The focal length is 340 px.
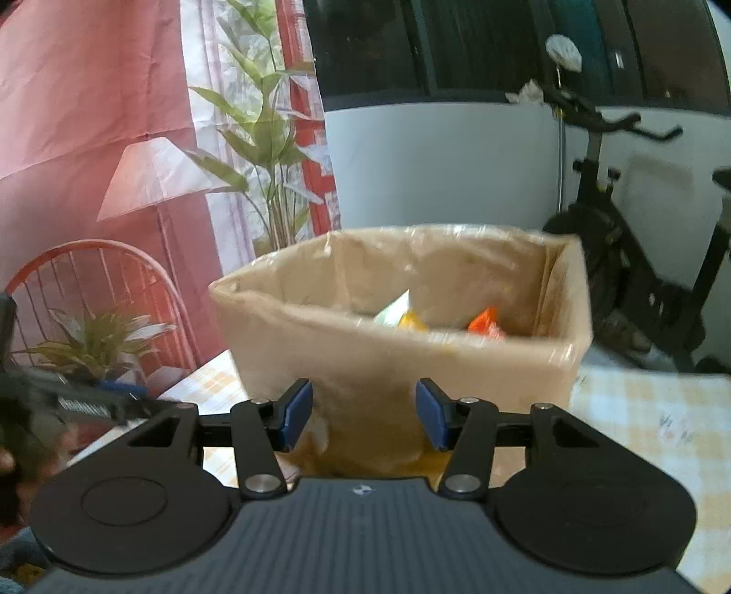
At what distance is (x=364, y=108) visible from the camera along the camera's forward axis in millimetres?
1061

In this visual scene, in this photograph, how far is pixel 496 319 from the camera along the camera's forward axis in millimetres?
348

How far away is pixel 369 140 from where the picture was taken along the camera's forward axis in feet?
3.598

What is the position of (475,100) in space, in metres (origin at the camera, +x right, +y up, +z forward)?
(0.471, 0.864, 1.204)

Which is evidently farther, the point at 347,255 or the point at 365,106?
the point at 365,106

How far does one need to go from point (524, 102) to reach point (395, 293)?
1.370 m

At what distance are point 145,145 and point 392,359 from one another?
0.558 meters

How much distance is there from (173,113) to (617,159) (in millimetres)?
1506

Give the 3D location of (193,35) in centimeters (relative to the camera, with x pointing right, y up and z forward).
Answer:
(-33.8, 53.4, 45.1)

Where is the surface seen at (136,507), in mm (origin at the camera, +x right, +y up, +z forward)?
(-40, -35, 41)

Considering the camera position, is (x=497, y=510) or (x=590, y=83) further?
(x=590, y=83)

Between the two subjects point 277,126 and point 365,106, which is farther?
point 365,106

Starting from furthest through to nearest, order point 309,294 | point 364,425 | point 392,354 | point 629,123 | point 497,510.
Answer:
point 629,123 > point 309,294 > point 364,425 > point 392,354 > point 497,510

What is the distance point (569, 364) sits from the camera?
14.0 centimetres

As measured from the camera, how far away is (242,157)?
62.8 centimetres

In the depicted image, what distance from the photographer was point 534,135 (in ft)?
4.096

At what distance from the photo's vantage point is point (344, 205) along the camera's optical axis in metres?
1.145

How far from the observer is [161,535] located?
3.7cm

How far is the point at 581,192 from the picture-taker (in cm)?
102.4

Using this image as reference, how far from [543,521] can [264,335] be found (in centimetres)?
24.2

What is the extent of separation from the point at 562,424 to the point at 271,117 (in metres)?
0.785

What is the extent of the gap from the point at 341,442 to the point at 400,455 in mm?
55

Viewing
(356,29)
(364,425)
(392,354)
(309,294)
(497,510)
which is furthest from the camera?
(356,29)
